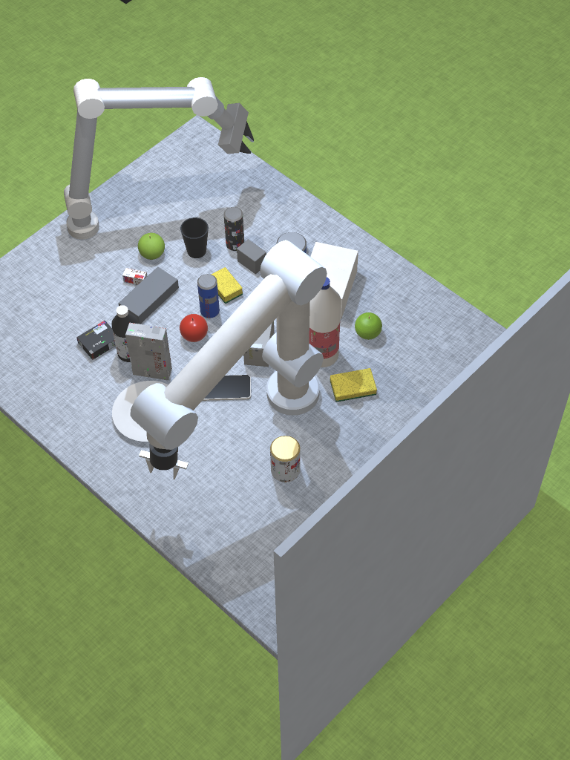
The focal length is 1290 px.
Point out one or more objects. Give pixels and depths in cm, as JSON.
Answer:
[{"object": "sponge", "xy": [227, 286], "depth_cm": 354.3}, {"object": "can", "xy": [208, 295], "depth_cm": 343.4}]

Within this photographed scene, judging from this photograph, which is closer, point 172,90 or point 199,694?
point 172,90

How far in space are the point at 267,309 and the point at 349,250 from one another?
0.679m

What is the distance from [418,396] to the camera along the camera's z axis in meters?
3.371

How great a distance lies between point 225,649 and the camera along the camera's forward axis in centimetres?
376.5

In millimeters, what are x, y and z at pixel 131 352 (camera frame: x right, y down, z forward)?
(-396, -70, 3332)

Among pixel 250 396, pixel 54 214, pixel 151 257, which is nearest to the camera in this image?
pixel 250 396

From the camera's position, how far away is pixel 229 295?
3531mm

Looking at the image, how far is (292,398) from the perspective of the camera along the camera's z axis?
10.903 ft

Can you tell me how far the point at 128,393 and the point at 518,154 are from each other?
2.160m

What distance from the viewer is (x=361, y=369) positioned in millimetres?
3389

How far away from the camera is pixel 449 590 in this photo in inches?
149.71

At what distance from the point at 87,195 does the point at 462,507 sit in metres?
1.335

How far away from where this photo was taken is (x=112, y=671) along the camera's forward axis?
3730 mm

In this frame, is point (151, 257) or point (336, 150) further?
point (336, 150)

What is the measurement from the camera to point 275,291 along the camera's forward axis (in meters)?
2.923

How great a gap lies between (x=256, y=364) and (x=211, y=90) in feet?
2.373

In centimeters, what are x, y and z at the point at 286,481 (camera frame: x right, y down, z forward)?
(0.5, 25.3, 322.2)
